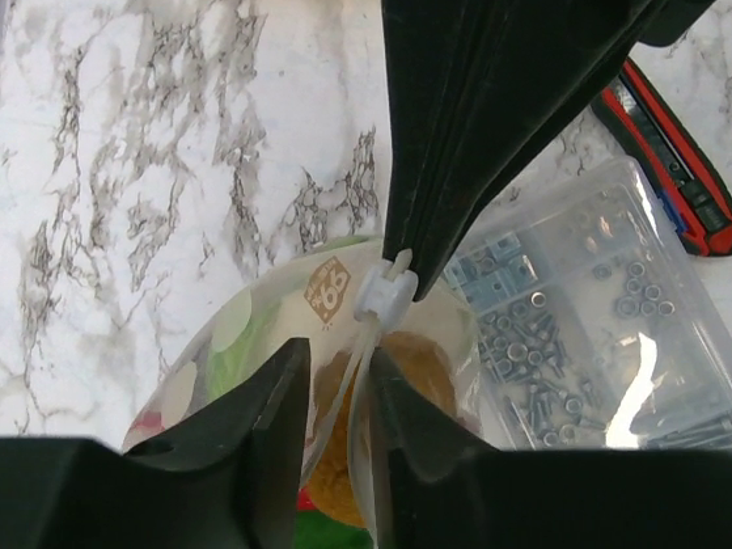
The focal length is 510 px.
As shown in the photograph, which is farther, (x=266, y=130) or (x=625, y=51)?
(x=266, y=130)

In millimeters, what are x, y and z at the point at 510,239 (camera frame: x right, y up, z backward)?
(94, 23, -338)

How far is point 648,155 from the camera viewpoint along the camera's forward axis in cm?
31.5

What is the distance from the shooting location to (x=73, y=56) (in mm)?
414

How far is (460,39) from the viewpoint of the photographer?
8.7 centimetres

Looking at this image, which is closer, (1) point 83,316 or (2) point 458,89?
(2) point 458,89

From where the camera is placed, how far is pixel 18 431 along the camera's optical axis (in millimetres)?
410

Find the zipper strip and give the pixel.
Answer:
[366,355]

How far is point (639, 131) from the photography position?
31.8 centimetres

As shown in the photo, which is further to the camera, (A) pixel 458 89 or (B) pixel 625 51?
(B) pixel 625 51

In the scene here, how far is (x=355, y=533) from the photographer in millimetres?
237

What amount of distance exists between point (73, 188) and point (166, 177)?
8.4 cm

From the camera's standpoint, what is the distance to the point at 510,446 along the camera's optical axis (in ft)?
1.101

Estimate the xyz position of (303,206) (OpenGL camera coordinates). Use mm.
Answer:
(-46, 49, -372)

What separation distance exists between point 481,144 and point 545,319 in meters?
0.260

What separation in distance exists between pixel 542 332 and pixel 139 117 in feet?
1.115

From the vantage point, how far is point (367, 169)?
1.196ft

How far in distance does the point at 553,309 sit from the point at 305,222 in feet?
0.589
